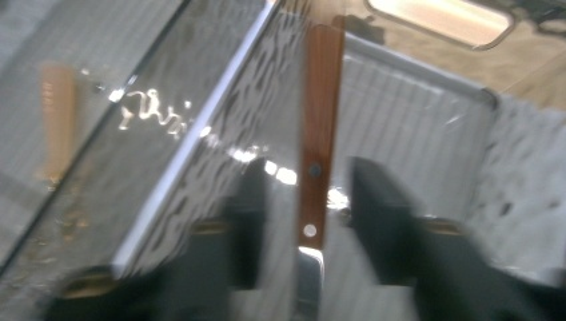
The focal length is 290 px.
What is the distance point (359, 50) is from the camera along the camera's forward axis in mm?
220

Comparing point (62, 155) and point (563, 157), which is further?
point (62, 155)

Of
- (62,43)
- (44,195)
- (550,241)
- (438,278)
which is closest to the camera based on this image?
(438,278)

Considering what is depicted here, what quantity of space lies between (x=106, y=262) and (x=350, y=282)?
0.491 ft

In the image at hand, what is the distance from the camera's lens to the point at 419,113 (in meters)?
0.208

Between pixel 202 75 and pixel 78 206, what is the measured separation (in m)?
0.102

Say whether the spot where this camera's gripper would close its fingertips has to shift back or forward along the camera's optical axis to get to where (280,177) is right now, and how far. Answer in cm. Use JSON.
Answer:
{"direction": "forward", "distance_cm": 8.3}

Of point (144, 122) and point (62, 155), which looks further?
point (62, 155)

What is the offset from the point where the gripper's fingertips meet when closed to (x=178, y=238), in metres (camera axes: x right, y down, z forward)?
(-0.055, 0.028, 0.015)

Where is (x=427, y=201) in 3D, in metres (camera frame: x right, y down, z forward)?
(0.097, 0.027, 0.192)

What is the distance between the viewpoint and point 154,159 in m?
0.176

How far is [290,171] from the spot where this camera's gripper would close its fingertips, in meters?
0.084

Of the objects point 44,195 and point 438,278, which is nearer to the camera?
point 438,278

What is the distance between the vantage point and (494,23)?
16.5 centimetres

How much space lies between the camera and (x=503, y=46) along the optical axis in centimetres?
17.4

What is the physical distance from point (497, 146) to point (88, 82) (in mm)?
287

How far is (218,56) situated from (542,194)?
19.6cm

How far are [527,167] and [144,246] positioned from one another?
0.624ft

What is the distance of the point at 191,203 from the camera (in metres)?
0.138

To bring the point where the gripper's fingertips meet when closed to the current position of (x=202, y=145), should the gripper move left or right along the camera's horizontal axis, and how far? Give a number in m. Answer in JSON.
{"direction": "left", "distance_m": 0.042}

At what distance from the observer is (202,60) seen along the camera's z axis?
17.7 cm

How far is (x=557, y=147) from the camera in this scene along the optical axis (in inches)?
5.47

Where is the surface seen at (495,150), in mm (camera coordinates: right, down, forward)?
(138, -7, 187)

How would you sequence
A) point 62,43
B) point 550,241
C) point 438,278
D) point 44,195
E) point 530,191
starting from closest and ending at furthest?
point 438,278 → point 550,241 → point 530,191 → point 44,195 → point 62,43

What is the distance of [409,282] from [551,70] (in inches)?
6.98

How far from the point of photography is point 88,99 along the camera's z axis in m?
0.209

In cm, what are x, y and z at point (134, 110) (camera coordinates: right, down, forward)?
(-7.1, -2.4, 13.9)
